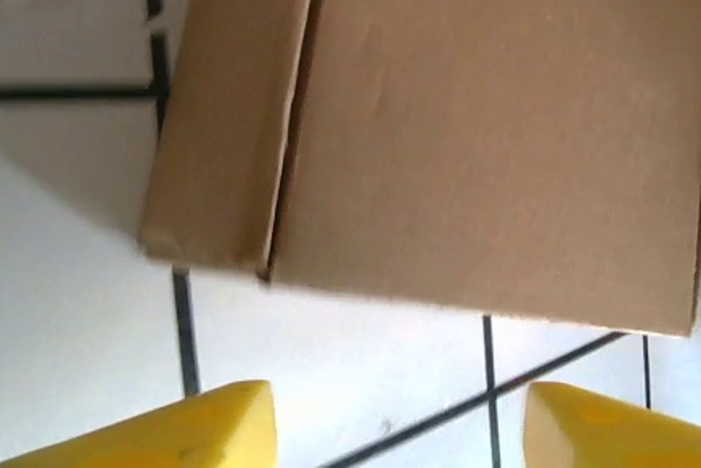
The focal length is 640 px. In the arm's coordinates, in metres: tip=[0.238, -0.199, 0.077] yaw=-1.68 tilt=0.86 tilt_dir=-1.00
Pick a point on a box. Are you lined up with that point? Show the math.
Box: pixel (504, 63)
Spot straight below the gripper: (197, 337)
Gap right in the picture ≈ 0.042 m
Gap up in the picture ≈ 0.060 m
Picture right, in the arm's axes = (cos(yaw), sin(yaw)) = (cos(-1.68), sin(-1.68)) = (-0.109, -0.994)
Picture up, in the arm's axes = (-sin(yaw), cos(yaw)) = (0.994, -0.109)
Move = gap right × picture right + gap up × picture up = 0.042 × (-0.109, -0.994) + 0.060 × (0.994, -0.109) = (0.055, -0.048) m
Target = tip + move = (0.238, -0.199) + (0.055, -0.048) = (0.293, -0.247) m
Distance to move = √(0.055² + (-0.048)²) = 0.073 m
Lined up (within 0.02 m)? 0.073 ≥ 0.02, so no
